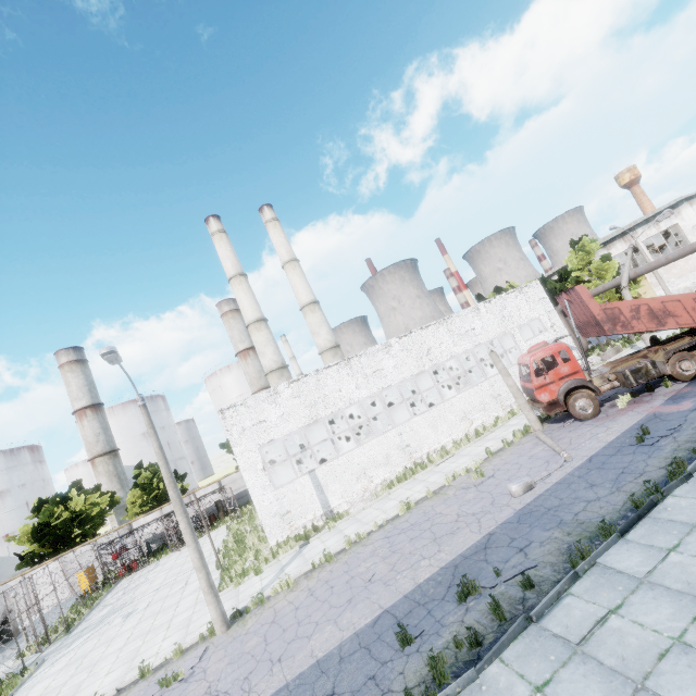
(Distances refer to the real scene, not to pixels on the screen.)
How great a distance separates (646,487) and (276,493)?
15.8 meters

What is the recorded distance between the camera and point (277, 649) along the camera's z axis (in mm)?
9695

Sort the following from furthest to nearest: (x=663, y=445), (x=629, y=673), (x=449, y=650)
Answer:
1. (x=663, y=445)
2. (x=449, y=650)
3. (x=629, y=673)

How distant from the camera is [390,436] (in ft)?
70.5

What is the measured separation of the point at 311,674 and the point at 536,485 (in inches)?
353

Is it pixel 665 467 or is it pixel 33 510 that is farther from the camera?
pixel 33 510

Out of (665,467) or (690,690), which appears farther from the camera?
(665,467)

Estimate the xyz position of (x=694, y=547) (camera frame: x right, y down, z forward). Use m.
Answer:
(6.80, 3.92, 6.83)

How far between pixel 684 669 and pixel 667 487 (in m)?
5.12

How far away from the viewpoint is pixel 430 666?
6.53 meters

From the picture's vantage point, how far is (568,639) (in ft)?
20.0

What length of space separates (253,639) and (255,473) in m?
8.60

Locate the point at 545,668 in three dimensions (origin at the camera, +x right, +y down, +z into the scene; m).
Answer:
(3.31, 5.37, 5.84)

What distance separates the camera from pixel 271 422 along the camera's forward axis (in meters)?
19.7

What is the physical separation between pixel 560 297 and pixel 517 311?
8.83 meters

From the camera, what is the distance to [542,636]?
643 centimetres

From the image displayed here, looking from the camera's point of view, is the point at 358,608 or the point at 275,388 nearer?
the point at 358,608

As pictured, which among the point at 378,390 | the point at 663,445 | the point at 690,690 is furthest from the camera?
the point at 378,390

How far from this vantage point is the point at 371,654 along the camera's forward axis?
794cm

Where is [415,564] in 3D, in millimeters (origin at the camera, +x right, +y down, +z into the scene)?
(2098, 6697, 10742)

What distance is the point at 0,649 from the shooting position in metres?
24.0

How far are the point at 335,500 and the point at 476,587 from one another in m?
12.2

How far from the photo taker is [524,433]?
59.3 feet
